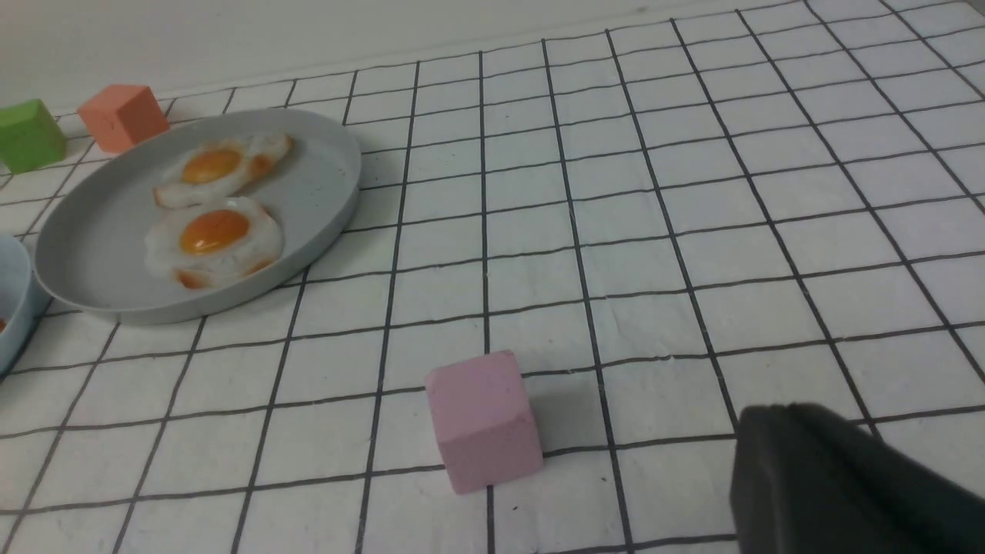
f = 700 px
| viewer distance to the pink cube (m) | 0.24 |
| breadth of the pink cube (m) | 0.03 |
